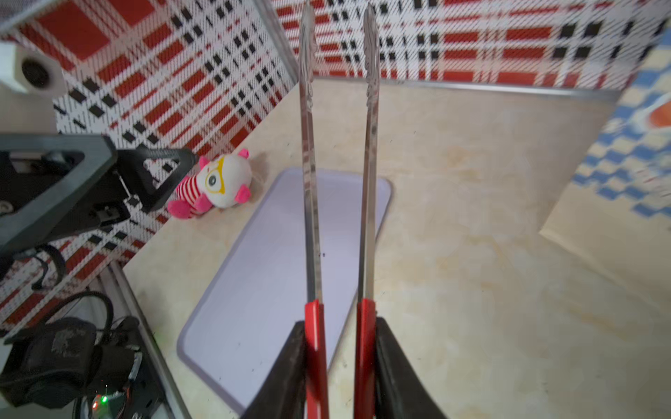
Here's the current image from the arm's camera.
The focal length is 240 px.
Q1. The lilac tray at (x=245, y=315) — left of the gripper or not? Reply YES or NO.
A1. YES

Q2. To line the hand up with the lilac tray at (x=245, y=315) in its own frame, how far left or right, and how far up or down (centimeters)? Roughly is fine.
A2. left: 15 centimeters; down: 23 centimeters

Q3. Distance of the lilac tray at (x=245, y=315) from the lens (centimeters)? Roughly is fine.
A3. roughly 38 centimeters

